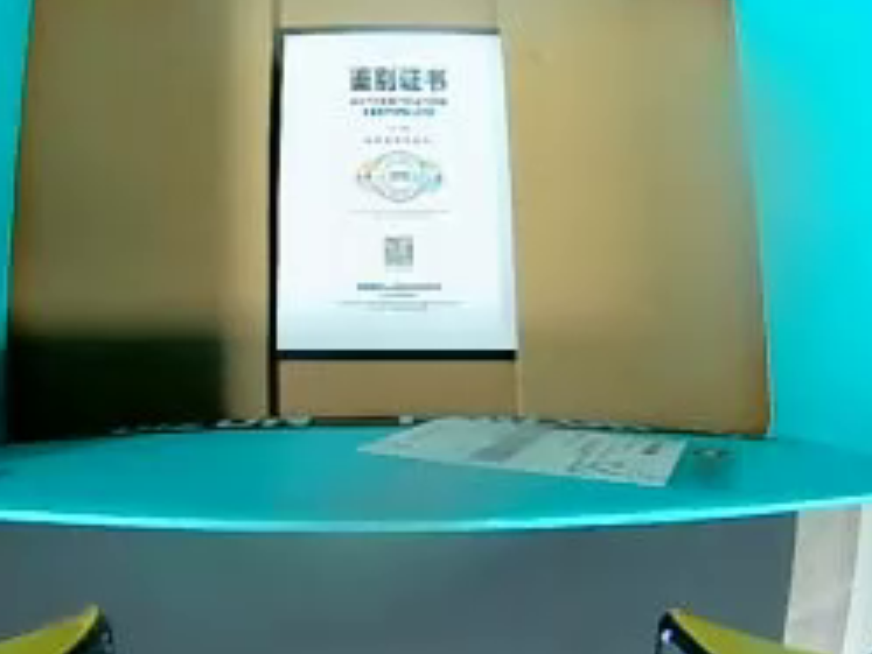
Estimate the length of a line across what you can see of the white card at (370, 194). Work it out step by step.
Real span ≈ 11.1 cm
Opposite edges: (278, 194), (509, 194)
Apparent span = 509 - 278 = 231 px
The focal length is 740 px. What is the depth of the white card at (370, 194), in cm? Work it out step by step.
Depth = focal length × real span / apparent span = 740 × 11.1 / 231 = 35.6 cm
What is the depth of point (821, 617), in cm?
111.4
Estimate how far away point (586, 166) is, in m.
0.34
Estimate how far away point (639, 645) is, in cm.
35.2
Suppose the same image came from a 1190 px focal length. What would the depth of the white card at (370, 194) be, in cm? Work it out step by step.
Depth = focal length × real span / apparent span = 1190 × 11.1 / 231 = 57.2 cm
